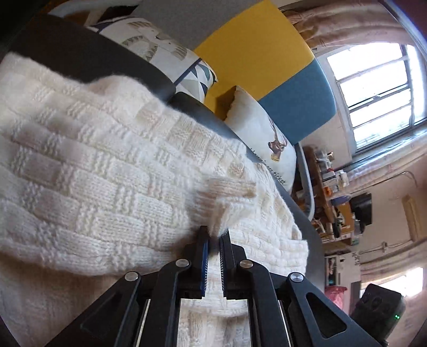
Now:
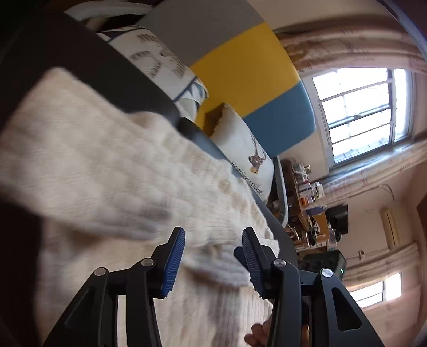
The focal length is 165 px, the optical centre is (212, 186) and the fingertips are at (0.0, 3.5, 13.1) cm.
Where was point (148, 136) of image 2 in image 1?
[107, 104]
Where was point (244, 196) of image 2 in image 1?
[266, 186]
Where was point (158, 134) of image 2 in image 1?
[124, 100]
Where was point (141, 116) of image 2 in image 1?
[100, 82]
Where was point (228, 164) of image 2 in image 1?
[241, 145]
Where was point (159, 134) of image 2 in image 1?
[126, 101]
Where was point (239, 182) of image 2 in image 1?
[258, 169]
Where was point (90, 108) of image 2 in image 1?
[28, 82]
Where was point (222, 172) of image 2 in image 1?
[232, 154]
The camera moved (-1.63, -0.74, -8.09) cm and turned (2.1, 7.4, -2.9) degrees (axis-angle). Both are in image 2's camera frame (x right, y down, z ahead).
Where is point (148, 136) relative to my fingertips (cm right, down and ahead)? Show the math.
In image 1: (107, 104)
Lens distortion: too large to triangulate
Depth ≈ 17.2 cm
Right of the camera ≈ -7.3 cm
Down from the camera ≈ -5.7 cm
From the fingertips = (right, down, depth) - fingertips = (-7.3, -5.7, 17.2) - (0.0, 3.5, 13.1) = (-7.3, -9.2, 4.1) cm
Between the fingers? no
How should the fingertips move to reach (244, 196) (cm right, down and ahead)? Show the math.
In image 1: (266, 186)
Lens distortion: small
Corrected for the turn = (266, 186) rotated by (-2.1, -7.4, 2.9) degrees = (243, 194)
Parallax in y = 194 - 196 = -2 px, too small to triangulate
Depth ≈ 33.8 cm
Right of the camera ≈ 6.7 cm
Down from the camera ≈ 1.9 cm
From the fingertips = (right, down, depth) - fingertips = (6.7, 1.9, 33.8) - (0.0, 3.5, 13.1) = (6.7, -1.6, 20.7) cm
Between the fingers? no
